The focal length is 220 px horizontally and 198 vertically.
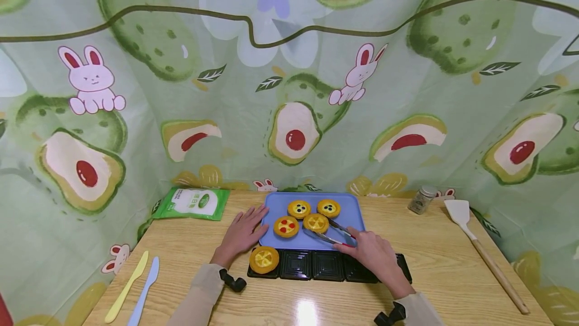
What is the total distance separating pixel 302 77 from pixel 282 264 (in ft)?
1.64

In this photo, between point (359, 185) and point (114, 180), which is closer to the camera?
point (114, 180)

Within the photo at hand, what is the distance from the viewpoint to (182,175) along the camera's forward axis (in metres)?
0.76

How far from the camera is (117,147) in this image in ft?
1.75

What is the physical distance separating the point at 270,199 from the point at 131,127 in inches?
17.56

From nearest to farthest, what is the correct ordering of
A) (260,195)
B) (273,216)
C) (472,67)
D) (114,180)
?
(472,67), (114,180), (273,216), (260,195)

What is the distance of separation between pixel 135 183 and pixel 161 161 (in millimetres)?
101

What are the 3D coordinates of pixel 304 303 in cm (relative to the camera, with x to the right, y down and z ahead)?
(3.6, 35.2, 50.3)

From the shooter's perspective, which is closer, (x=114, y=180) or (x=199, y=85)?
(x=199, y=85)

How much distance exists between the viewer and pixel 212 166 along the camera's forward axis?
715 mm

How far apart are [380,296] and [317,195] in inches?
13.13

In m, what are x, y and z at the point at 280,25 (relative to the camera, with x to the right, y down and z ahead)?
(-0.016, -0.290, 0.425)

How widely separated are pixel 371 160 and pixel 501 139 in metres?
0.32

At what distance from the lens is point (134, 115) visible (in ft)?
1.78

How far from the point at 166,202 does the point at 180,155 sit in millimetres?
207

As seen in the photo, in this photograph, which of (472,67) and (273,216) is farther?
(273,216)

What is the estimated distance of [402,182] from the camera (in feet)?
2.26

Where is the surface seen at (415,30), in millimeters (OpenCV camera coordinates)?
(233, -269, 409)

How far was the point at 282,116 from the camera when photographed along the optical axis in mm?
538

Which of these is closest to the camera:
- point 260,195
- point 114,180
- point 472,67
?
point 472,67

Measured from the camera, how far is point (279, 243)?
0.61m

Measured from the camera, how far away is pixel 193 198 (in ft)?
2.42

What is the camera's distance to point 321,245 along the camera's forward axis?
60.3 centimetres
